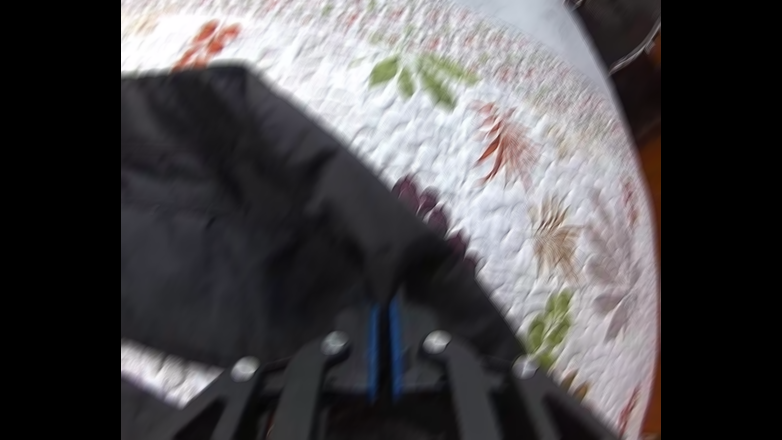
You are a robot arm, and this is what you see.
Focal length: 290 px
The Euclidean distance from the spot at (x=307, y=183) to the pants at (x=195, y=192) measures 81 mm.
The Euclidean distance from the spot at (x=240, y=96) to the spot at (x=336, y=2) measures 212 mm.
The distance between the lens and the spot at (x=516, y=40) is 339 mm.
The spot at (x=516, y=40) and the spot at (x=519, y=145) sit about 219 mm from each other.
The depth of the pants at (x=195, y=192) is 152 mm.
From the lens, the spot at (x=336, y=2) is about 262 mm away.
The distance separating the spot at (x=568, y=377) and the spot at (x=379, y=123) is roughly 273 mm.
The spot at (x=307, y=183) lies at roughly 145 mm from the camera.
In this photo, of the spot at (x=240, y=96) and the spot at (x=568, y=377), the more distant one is the spot at (x=568, y=377).
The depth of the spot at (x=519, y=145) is 257 mm.
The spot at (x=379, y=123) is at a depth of 215 mm.
